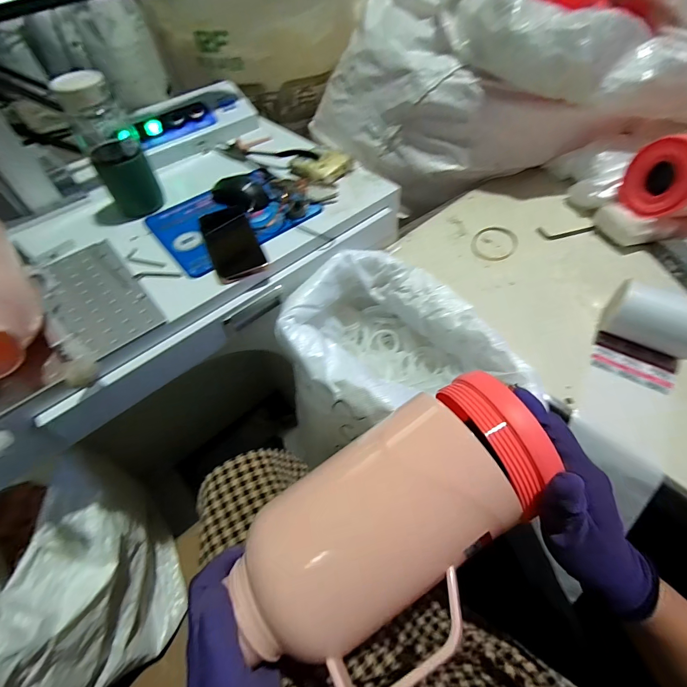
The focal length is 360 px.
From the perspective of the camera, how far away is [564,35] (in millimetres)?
585

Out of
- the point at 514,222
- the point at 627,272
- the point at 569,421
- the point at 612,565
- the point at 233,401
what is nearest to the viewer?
the point at 612,565

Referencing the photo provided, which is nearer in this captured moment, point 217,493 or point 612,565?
point 612,565

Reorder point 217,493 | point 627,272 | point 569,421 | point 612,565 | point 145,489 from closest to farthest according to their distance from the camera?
point 612,565, point 217,493, point 569,421, point 627,272, point 145,489

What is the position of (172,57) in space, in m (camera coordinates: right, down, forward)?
(-0.423, -0.707, 0.883)

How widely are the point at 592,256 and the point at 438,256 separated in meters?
0.284

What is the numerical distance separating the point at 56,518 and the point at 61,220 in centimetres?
49.8

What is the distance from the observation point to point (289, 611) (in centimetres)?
26.2

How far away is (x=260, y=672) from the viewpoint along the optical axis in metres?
0.282

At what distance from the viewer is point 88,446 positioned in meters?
0.701

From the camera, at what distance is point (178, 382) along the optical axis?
2.947 feet

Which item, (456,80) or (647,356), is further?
(456,80)

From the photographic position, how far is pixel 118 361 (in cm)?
45.7

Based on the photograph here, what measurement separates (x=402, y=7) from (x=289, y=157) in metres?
0.488

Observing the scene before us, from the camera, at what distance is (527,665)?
0.353 meters

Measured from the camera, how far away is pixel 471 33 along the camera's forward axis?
670mm

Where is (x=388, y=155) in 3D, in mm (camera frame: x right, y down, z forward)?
(103, -434, 825)

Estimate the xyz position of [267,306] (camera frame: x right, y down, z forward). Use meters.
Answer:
(-0.122, -0.060, 0.573)

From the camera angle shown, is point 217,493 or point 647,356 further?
point 647,356

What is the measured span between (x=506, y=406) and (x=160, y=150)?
0.766 m

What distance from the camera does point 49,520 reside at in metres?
0.556

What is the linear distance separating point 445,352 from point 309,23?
889 mm

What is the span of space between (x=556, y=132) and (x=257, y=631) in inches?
37.13
